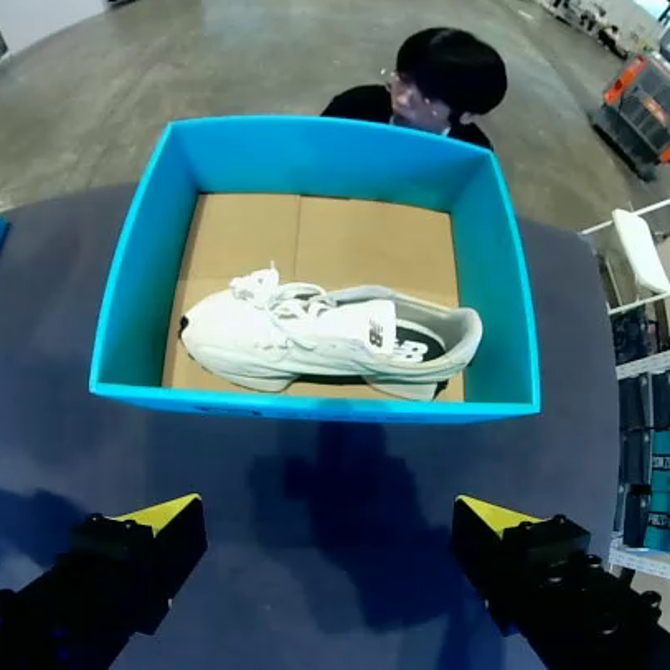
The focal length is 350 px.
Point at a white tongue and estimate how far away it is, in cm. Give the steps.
Position in the image: (367, 320)
Opposite edges: (316, 326), (395, 326)
Apparent size = 395 − 316 = 79 px
True size ≈ 6.8 cm
Depth = focal length × true size ÷ apparent size = 350 × 6.8 ÷ 79 = 30.1 cm
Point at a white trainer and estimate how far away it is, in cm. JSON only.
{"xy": [264, 334], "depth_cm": 29.9}
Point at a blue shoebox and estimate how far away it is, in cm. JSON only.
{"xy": [304, 155], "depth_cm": 34.7}
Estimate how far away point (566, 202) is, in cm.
150.2
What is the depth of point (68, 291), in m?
0.376
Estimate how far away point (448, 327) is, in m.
0.325
